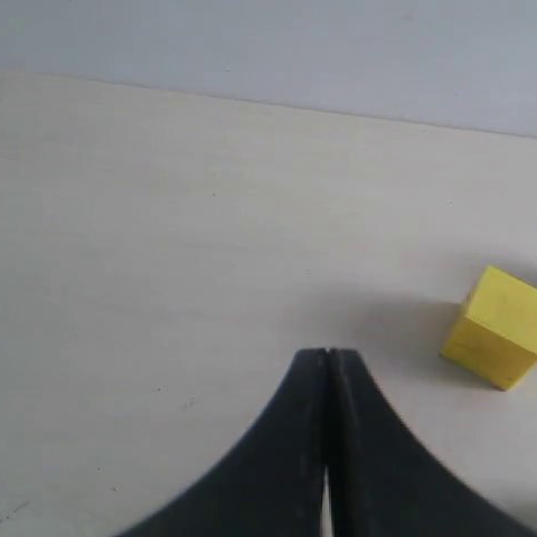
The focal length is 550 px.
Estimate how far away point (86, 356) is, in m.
0.40
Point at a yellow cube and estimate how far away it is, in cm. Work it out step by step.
Position in the image: (497, 338)
Opposite edges: (479, 375), (526, 284)
Size in the image = √((526 - 479)² + (375 - 284)²) = 102 px
True size ≈ 8.2 cm
Distance = focal length · true size / size in the image = 550 · 8.2 / 102 = 44.2 cm
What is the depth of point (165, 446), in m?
0.37
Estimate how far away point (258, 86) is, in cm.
60.2
